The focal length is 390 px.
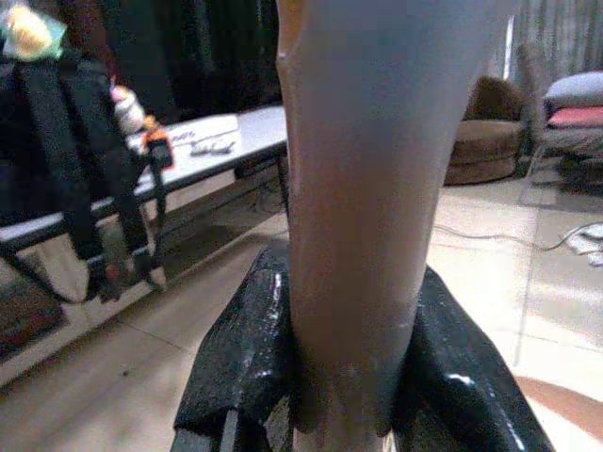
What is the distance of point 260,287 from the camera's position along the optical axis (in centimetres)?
6.6

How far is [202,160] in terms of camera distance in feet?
2.906

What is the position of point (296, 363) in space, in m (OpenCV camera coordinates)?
(-0.001, 0.023, 0.064)

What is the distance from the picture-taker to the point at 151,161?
74.8 centimetres

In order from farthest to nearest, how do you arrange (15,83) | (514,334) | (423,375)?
(514,334), (15,83), (423,375)

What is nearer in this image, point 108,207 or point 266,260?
point 266,260

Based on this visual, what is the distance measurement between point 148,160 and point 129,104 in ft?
0.353

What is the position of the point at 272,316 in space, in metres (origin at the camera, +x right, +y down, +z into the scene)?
(-0.005, 0.015, 0.061)

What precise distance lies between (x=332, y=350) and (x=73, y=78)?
62.1 cm

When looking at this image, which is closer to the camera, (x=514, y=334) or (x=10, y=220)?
(x=10, y=220)

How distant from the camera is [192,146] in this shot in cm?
101.4

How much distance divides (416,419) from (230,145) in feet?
3.159

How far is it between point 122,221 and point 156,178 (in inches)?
5.94

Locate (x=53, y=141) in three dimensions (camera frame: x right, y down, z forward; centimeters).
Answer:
(-34.5, -11.5, 52.4)

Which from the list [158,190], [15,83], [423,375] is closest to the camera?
[423,375]

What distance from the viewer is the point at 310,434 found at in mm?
69

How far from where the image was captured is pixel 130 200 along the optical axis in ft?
2.004

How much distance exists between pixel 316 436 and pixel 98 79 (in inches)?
25.38

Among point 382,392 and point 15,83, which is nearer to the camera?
point 382,392

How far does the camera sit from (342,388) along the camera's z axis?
2.40 inches

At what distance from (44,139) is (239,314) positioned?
58.5cm

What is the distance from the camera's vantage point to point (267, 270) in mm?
70

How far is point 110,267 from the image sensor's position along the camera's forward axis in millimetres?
622
